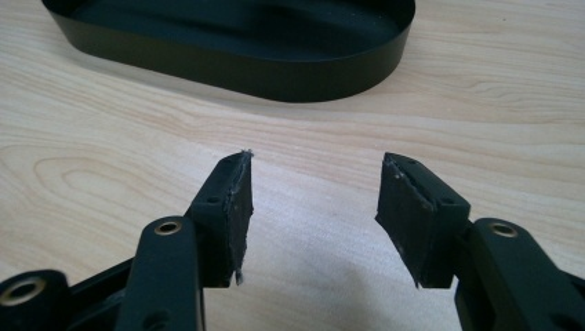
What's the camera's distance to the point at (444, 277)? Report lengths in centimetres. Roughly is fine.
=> 8 cm.
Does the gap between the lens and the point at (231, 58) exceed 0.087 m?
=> Yes.
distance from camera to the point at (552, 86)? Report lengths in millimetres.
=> 192 mm.
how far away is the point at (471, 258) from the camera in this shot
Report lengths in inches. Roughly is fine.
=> 3 in.
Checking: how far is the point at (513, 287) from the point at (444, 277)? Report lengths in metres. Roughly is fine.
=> 0.03 m.
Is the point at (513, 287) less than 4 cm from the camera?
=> No.
